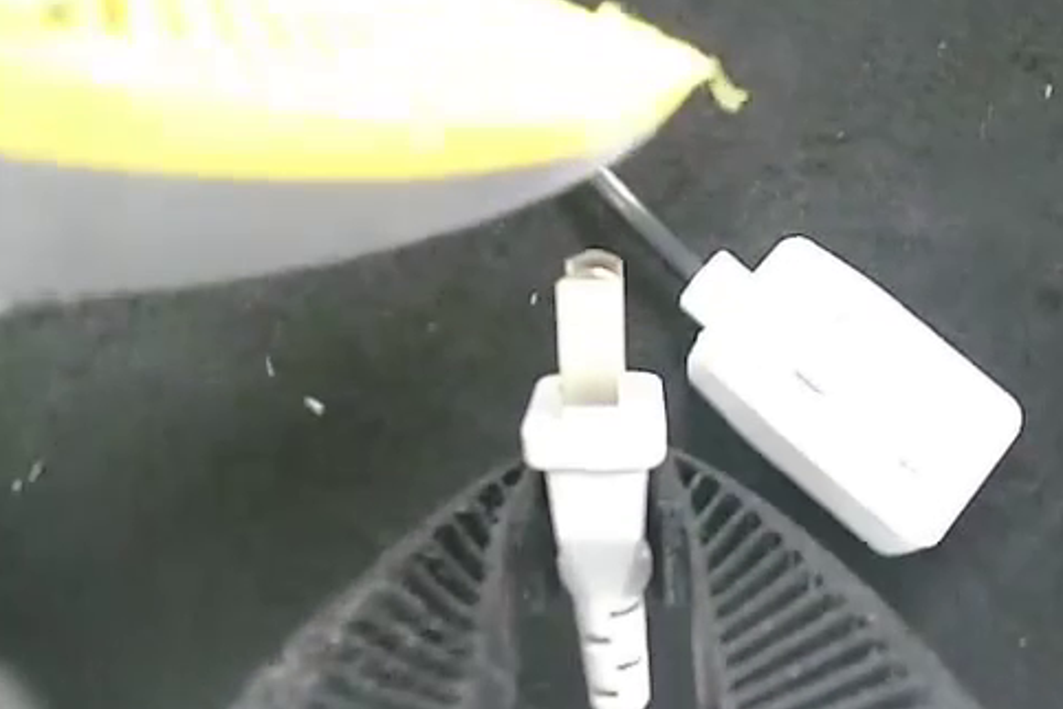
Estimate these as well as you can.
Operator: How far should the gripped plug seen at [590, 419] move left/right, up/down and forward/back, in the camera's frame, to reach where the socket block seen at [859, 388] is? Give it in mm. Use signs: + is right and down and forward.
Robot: [+38, -2, +42]
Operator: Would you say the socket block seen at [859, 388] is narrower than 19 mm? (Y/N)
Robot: N.
